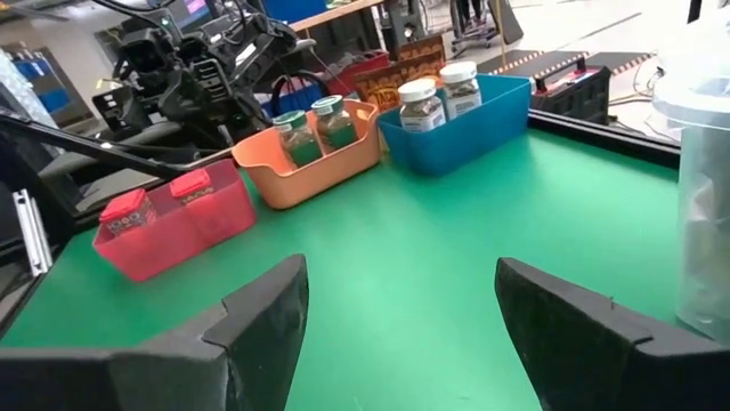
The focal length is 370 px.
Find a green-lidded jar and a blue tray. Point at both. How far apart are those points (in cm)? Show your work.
Green-lidded jar: pixel (335, 126), depth: about 49.8 cm
Blue tray: pixel (435, 152), depth: about 44.6 cm
Offset across the image: about 13.1 cm
Depth offset = 49.8 - 44.6 = 5.2 cm
Straight-line distance = sqrt(offset across the image^2 + depth offset^2) = sqrt(13.1^2 + 5.2^2) = 14.1 cm
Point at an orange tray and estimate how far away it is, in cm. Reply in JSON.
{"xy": [288, 184], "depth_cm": 48.3}
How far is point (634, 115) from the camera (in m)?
2.140
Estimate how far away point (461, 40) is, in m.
4.852
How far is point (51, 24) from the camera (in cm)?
474.2
